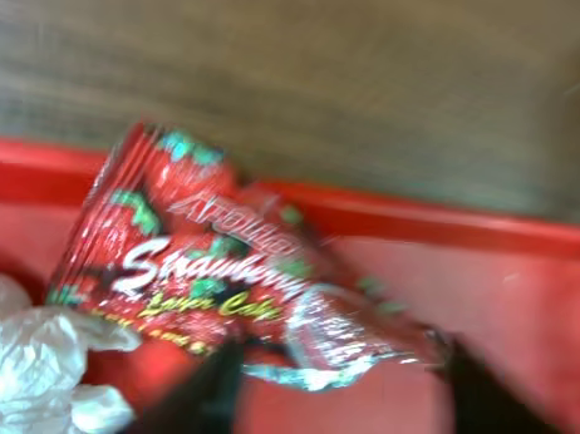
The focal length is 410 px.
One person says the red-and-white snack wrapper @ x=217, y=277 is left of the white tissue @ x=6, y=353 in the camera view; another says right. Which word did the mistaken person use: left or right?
left
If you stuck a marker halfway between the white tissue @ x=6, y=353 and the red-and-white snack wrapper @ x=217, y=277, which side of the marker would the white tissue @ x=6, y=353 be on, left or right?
left
